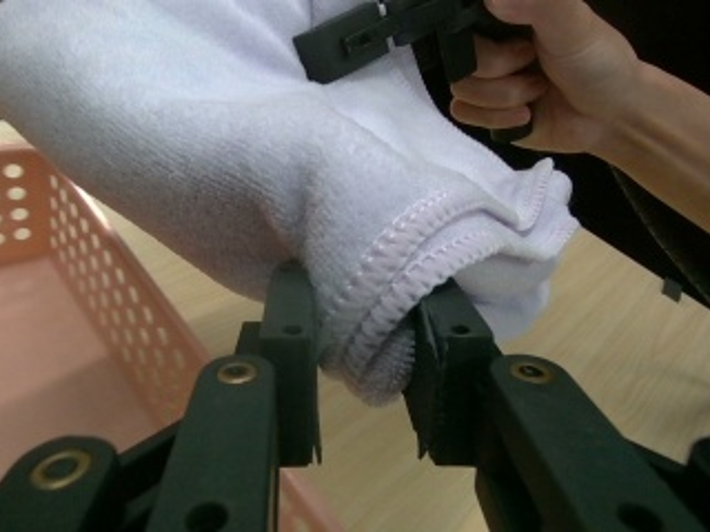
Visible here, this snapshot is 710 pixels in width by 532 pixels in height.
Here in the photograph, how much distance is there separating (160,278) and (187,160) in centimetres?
26.3

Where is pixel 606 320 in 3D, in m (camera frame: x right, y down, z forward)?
(0.252, 0.055, 0.509)

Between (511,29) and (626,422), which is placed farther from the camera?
(626,422)

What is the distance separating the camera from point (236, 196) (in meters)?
0.103

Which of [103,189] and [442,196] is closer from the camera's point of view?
[442,196]

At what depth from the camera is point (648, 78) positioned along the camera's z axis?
26.7cm

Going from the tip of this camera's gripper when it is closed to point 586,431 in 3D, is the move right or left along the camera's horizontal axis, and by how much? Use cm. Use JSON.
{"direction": "right", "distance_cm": 2.9}

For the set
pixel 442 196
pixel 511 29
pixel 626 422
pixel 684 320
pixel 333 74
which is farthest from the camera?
pixel 684 320

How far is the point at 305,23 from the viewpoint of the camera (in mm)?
212

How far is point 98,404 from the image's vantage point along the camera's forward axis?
25.3cm

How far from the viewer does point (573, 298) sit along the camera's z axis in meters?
0.522

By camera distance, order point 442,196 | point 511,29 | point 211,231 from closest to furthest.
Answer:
point 442,196
point 211,231
point 511,29

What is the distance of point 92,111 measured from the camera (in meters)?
0.129

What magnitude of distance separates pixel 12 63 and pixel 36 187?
0.588ft

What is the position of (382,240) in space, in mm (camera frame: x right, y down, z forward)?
(5, -5, 90)

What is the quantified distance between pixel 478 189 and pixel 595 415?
0.167ft

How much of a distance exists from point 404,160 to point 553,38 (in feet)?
0.574

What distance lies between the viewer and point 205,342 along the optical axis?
313 mm

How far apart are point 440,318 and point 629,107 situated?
0.248 m

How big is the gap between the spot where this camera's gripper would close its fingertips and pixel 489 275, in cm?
3.2

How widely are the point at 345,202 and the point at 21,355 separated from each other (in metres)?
0.257

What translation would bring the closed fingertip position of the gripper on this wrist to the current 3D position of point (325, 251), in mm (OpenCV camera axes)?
(-5, -10, -20)

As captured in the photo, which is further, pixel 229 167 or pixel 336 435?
pixel 336 435

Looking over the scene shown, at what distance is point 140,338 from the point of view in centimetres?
24.1

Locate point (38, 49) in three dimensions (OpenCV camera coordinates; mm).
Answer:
(-94, -64, 134)

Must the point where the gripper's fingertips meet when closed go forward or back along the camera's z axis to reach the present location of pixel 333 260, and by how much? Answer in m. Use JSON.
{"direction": "back", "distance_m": 0.021}

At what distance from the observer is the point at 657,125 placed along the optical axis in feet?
0.900
